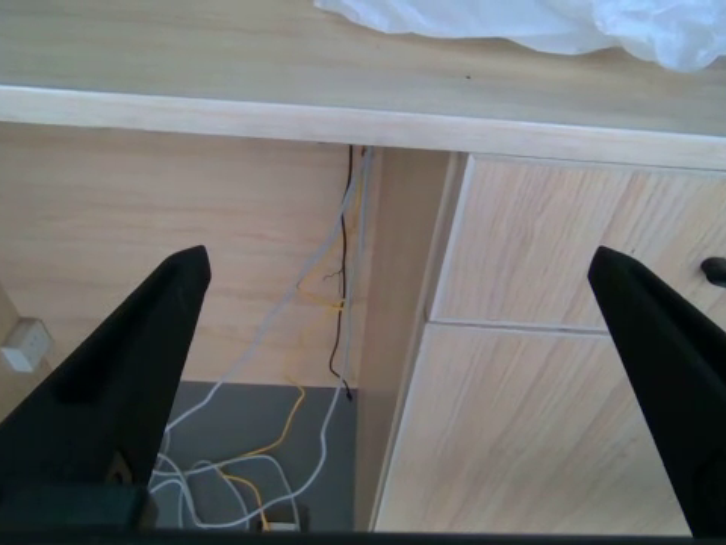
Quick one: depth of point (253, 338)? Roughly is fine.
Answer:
43 inches.
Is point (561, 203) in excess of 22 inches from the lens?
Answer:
No.
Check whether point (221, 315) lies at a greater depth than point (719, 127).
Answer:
Yes.
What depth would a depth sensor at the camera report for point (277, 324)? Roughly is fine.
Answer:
41 inches.
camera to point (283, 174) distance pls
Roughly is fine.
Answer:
32 inches.
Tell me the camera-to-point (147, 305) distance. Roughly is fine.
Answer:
4 inches.
